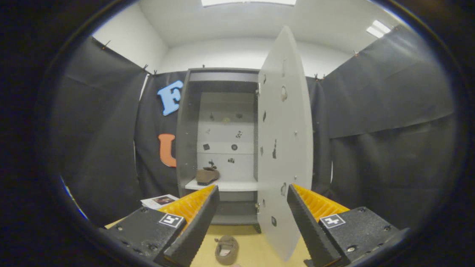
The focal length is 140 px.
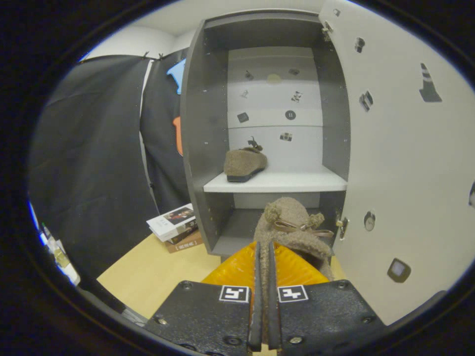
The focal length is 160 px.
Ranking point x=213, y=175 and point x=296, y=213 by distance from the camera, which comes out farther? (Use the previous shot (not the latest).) Point x=213, y=175.
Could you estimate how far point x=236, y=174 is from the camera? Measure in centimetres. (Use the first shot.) 81 cm.
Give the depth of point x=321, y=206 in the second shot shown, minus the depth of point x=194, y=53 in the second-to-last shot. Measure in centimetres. -103 cm.
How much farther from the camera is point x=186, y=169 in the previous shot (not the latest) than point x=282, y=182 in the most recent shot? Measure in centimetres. 26 cm.
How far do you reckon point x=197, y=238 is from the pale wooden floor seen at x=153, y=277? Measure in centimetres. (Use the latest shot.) 28 cm.
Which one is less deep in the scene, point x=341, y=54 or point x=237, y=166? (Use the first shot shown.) Point x=237, y=166.
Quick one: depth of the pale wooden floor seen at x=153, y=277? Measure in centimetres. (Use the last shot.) 39 cm.
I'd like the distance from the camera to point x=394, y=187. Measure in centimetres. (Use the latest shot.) 13 cm.
